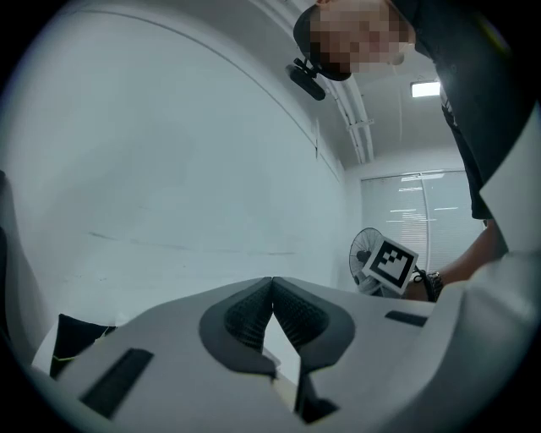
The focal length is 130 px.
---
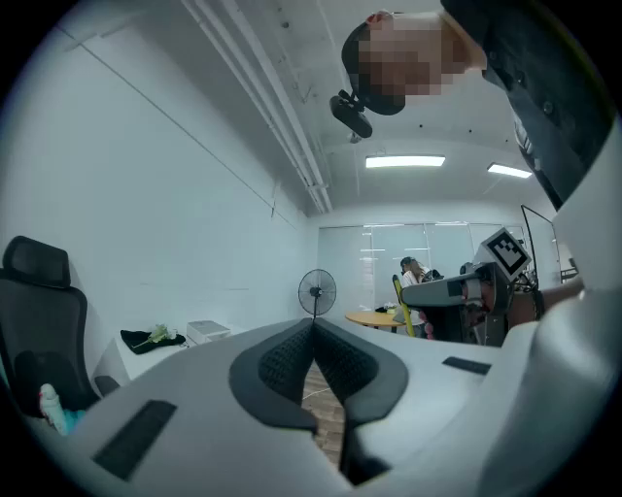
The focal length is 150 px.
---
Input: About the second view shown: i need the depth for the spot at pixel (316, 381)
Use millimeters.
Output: The camera is separated from the spot at pixel (316, 381) by 1400 millimeters.
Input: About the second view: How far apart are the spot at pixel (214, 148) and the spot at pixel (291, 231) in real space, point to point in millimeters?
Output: The direct distance between the spot at pixel (214, 148) and the spot at pixel (291, 231) works out to 1539 millimeters.
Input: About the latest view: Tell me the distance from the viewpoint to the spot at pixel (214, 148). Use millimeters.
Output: The spot at pixel (214, 148) has a depth from the camera of 953 millimeters.
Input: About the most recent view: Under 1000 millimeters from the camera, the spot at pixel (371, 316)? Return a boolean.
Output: False
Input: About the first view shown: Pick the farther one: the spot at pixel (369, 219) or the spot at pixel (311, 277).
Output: Of the spot at pixel (369, 219) and the spot at pixel (311, 277), the more distant from the viewpoint is the spot at pixel (369, 219).
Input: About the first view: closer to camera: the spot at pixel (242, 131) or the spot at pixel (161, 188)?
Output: Between the spot at pixel (242, 131) and the spot at pixel (161, 188), the lens is nearest to the spot at pixel (161, 188).
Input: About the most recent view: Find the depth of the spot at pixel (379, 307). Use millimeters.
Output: In camera coordinates, the spot at pixel (379, 307) has a depth of 2307 millimeters.
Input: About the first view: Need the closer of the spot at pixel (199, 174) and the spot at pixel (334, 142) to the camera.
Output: Looking at the spot at pixel (199, 174) and the spot at pixel (334, 142), what sits nearer the lens is the spot at pixel (199, 174).
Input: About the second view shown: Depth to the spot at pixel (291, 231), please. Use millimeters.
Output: Judging by eye, the spot at pixel (291, 231) is 2292 millimeters from the camera.
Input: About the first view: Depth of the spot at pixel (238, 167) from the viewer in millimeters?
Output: The spot at pixel (238, 167) has a depth from the camera of 542 millimeters.
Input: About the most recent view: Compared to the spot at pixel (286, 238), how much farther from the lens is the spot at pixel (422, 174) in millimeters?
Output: Relative to the camera, the spot at pixel (422, 174) is deeper than the spot at pixel (286, 238) by 327 millimeters.
